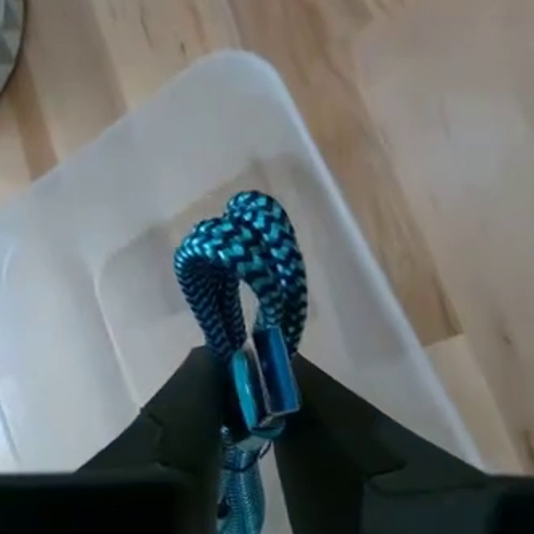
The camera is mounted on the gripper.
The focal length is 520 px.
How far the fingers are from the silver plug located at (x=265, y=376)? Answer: 1.0 in
